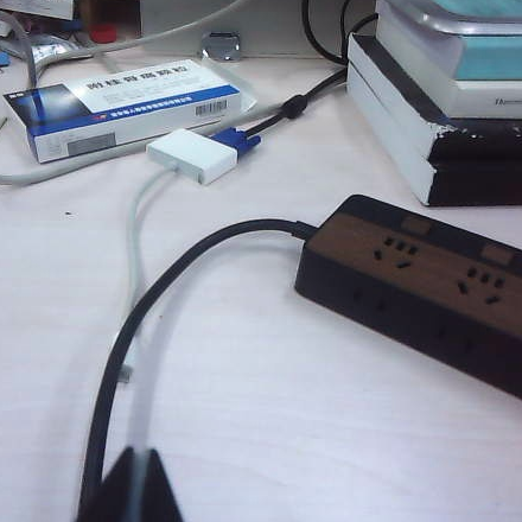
(1) Is the socket closest to the right or left edge of the photo?
Options: right | left
Solution: right
(2) If I push the socket from its right side, will it move away from the centre or toward the centre of the photo?
Options: away from the centre | toward the centre
Solution: toward the centre
